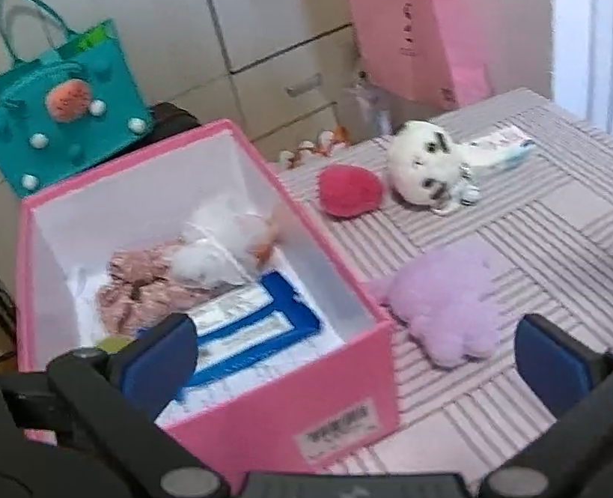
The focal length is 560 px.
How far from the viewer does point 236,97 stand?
50.17 inches

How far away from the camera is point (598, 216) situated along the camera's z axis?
46.0 centimetres

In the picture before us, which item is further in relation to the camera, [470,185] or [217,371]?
[470,185]

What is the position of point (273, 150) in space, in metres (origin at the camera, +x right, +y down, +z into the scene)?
(-0.085, -0.249, 1.410)

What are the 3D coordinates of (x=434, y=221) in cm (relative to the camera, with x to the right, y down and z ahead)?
(11.7, -2.5, 50.2)

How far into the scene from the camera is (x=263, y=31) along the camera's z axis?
1219mm

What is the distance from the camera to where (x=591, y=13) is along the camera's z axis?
757 mm

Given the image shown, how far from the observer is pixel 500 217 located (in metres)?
0.489

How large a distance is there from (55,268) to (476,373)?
1.214 ft

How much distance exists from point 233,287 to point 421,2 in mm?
689

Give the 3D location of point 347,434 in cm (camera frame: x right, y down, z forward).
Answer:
(2.3, 11.3, 32.5)

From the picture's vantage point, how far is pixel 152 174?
48.6 cm

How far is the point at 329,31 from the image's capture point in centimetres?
130.5

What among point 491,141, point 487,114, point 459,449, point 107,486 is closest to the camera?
point 107,486

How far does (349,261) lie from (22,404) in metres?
0.408

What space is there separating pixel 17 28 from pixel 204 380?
89.9 cm

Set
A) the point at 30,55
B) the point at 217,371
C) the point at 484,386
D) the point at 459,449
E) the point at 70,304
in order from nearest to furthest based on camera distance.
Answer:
the point at 459,449 < the point at 484,386 < the point at 217,371 < the point at 70,304 < the point at 30,55

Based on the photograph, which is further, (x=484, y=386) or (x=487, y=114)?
(x=487, y=114)

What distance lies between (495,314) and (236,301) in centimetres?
19.9

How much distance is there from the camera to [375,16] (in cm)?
105.8

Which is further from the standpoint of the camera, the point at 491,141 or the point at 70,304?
the point at 491,141

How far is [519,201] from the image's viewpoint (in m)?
0.497

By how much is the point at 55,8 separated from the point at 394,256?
889mm
